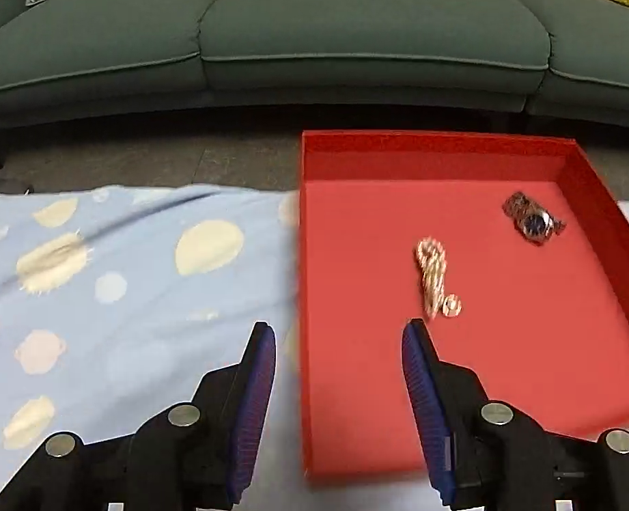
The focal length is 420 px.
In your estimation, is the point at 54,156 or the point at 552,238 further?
the point at 54,156

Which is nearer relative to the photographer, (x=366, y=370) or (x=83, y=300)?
(x=366, y=370)

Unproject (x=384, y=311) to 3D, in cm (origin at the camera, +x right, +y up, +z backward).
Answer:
(4.4, -3.6, -26.7)

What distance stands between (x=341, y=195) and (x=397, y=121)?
830mm

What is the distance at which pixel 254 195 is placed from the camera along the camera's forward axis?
0.339 m

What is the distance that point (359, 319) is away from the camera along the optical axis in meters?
0.263

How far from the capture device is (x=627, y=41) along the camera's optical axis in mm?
678

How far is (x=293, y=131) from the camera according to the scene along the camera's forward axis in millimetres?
1051

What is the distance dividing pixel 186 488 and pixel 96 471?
0.070ft

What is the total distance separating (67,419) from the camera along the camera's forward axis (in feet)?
0.684

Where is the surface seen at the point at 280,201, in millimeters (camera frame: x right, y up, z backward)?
(-27, 43, -333)

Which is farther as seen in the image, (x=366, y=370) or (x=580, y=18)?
(x=580, y=18)

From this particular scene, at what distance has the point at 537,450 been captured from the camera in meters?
0.065

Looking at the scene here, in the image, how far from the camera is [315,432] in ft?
0.709

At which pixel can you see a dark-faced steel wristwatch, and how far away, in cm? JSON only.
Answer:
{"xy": [534, 219], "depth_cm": 29.5}

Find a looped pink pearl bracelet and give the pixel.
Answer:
[435,281]

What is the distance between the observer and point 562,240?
11.83 inches

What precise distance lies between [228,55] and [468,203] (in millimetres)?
590

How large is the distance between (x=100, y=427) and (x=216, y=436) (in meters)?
0.184
